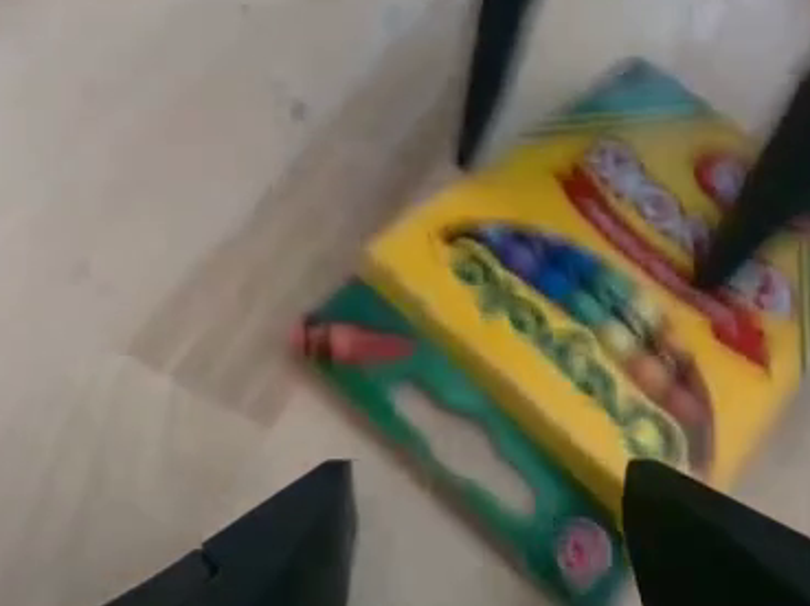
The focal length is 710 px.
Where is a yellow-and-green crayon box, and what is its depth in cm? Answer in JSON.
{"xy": [639, 367], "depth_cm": 13.3}
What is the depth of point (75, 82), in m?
0.146
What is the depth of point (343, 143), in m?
0.152
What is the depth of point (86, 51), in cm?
15.1
